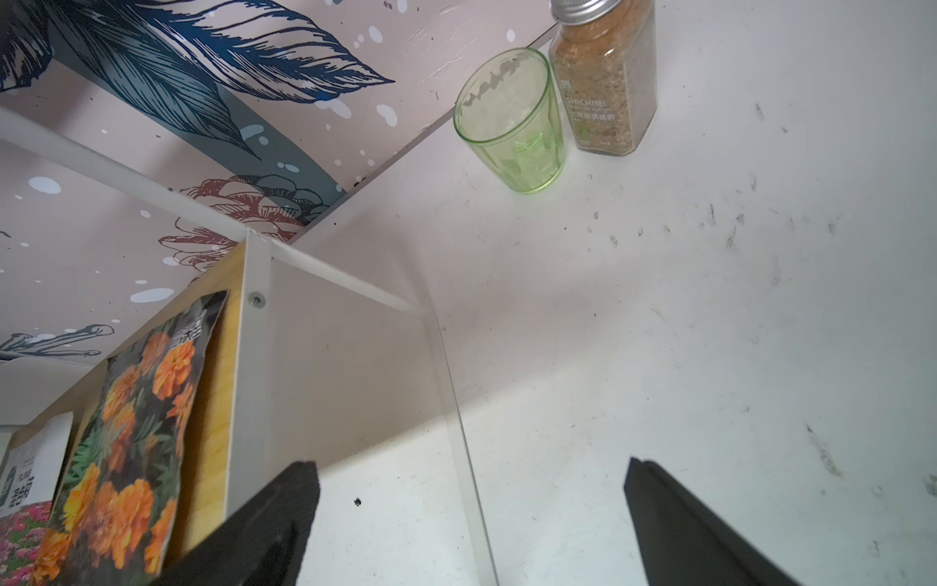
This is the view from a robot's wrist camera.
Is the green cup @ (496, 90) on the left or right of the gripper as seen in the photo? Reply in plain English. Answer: Right, judging by the image.
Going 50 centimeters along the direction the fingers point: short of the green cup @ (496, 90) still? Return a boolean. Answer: false
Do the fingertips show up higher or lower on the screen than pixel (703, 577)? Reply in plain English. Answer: In the image, the fingertips appear higher than pixel (703, 577).
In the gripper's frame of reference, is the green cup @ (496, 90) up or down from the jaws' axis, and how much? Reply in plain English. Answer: Shift 10.3 centimeters up to line up.
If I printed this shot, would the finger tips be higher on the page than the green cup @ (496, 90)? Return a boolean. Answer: False.
